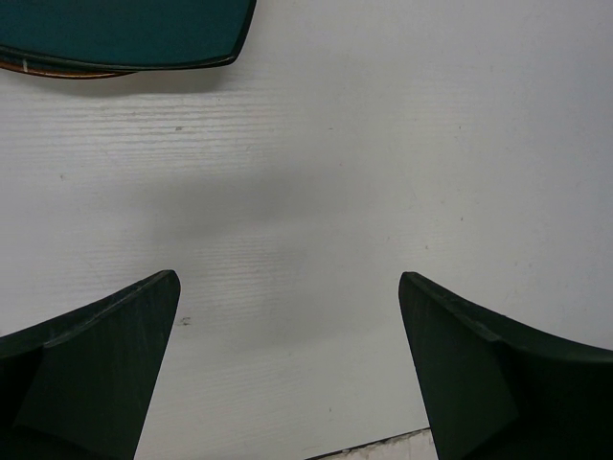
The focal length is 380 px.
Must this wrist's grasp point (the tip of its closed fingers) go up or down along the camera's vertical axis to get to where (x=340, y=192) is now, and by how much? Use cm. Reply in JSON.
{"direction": "up", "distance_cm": 4.9}

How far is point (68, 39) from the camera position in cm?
17.5

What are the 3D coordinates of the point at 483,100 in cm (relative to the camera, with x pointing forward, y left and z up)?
(29.4, -14.4, 10.8)

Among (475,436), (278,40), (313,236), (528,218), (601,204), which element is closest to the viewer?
(475,436)

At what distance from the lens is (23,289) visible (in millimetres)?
227

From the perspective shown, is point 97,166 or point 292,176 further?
point 292,176

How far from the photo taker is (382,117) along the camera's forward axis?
0.895ft

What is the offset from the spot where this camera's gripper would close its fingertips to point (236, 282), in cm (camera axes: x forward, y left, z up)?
(11.5, 4.1, -1.6)

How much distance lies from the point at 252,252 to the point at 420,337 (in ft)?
0.525

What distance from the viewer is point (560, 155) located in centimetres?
32.7

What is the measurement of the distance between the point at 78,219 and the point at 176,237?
5.9 cm

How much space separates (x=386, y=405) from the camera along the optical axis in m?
0.323

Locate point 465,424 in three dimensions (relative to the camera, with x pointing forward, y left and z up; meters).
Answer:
(0.090, -0.040, -0.046)

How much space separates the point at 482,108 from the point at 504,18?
0.227 ft

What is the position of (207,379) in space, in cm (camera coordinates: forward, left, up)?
(27.2, 6.9, -10.4)

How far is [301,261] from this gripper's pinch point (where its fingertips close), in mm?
126

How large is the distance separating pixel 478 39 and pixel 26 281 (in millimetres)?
357

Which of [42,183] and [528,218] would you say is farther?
[528,218]

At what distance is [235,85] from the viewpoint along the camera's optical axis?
24.0 cm

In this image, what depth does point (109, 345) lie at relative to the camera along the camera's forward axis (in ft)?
0.320

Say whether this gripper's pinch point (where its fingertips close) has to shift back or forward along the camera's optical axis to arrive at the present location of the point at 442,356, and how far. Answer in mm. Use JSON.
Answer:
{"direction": "back", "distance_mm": 44}

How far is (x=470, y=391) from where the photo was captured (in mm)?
88

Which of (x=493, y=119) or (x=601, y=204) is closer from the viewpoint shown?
(x=493, y=119)

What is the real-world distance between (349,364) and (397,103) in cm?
20.7

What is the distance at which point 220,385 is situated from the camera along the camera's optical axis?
0.904ft

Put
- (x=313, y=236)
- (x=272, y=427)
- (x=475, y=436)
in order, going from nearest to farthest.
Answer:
(x=475, y=436) → (x=313, y=236) → (x=272, y=427)

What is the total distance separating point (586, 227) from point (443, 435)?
0.344 metres
